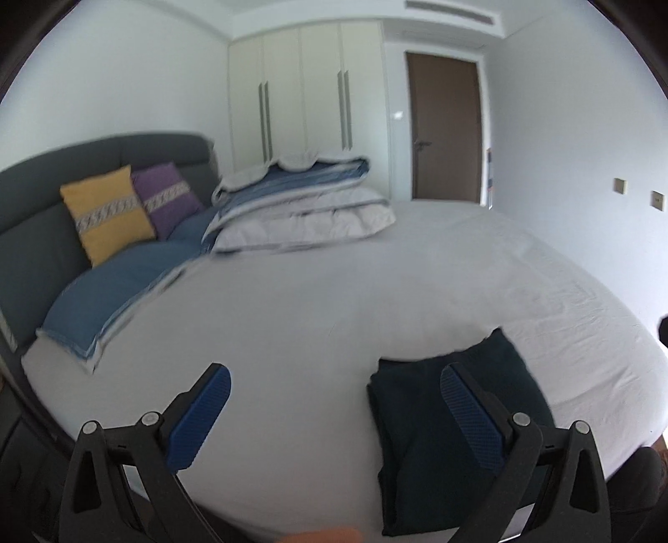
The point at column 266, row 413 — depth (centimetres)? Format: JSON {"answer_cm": 28}
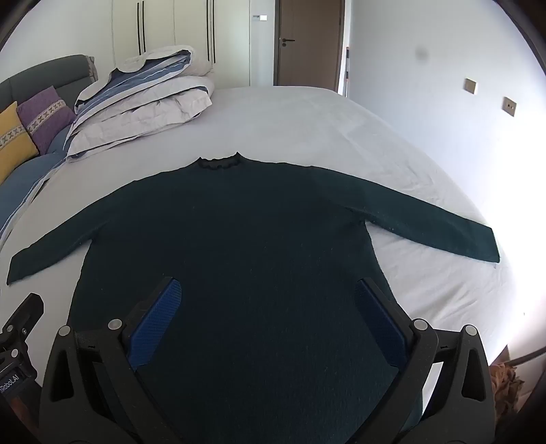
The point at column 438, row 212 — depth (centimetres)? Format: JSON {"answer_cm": 32}
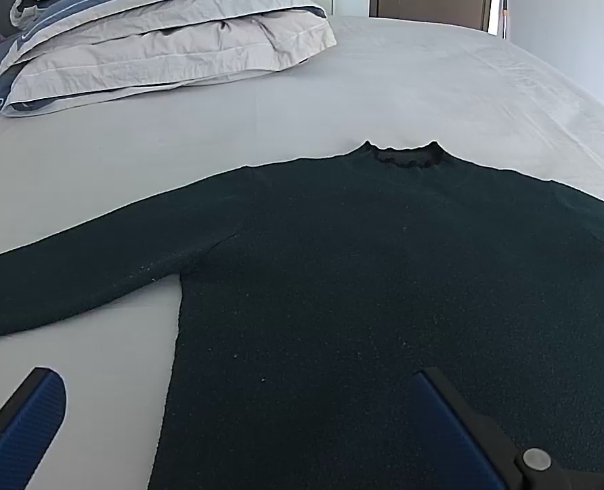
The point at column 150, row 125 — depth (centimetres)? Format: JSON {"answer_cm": 53}
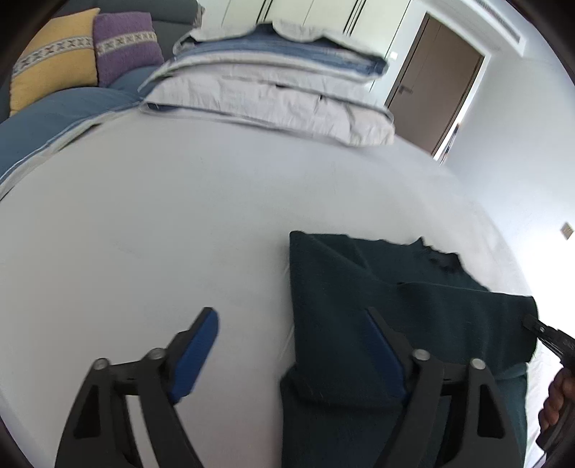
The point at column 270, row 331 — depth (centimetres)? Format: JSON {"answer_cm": 15}
